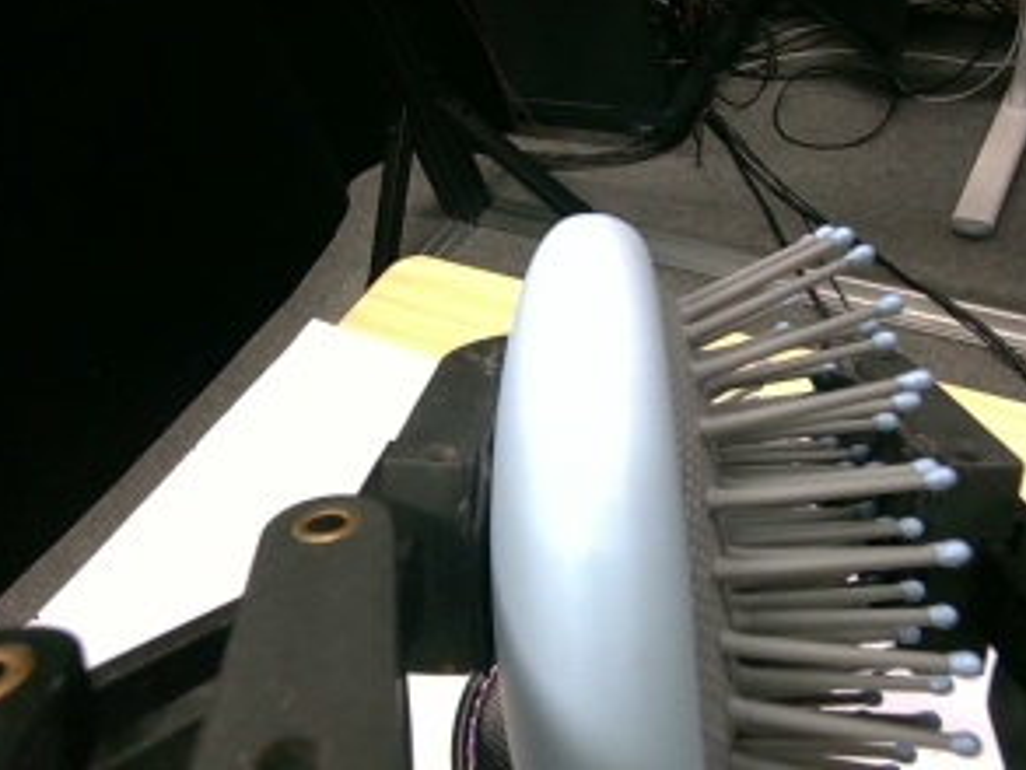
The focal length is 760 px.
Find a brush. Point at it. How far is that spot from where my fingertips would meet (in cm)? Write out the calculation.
Where the fingertips would meet: pixel (664, 393), depth ≈ 11.2 cm
Brush: pixel (712, 561), depth ≈ 8.1 cm
Ahead = object depth - fingertip depth = 8.1 - 11.2 = -3.1 cm
Right of the fingertips ≈ 0.3 cm
Down from the fingertips ≈ 1.6 cm
Total distance = √(ahead² + right² + down²) = √((-3.1)² + 0.3² + 1.6²) = 3.5 cm
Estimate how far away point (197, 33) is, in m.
1.158
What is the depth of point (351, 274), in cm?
155.9
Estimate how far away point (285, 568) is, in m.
0.063
